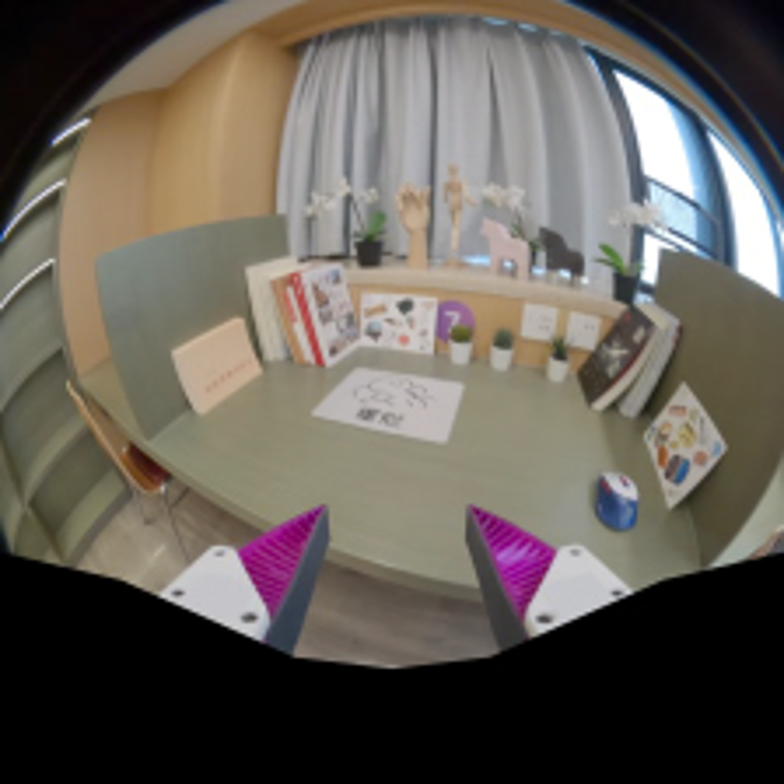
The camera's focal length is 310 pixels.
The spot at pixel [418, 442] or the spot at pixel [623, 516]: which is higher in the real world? The spot at pixel [623, 516] is higher.
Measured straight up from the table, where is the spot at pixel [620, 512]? Its height is 2.4 centimeters.
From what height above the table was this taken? It's 33.1 centimeters up.
